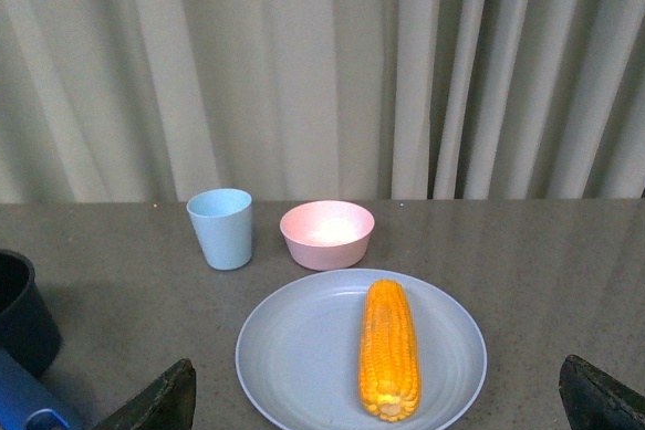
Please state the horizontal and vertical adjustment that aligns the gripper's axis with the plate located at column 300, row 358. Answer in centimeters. left 4.6, down 20.8
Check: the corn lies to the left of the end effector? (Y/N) N.
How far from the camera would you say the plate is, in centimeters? 41.3
